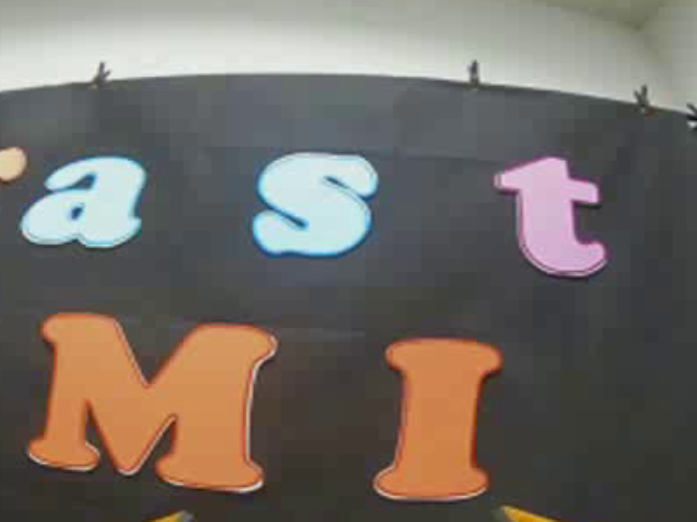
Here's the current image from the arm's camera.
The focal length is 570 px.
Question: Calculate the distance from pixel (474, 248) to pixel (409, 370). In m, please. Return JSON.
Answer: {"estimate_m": 0.260}

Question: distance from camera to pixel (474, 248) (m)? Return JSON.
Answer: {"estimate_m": 0.933}

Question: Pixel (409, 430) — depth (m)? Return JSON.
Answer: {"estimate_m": 0.805}

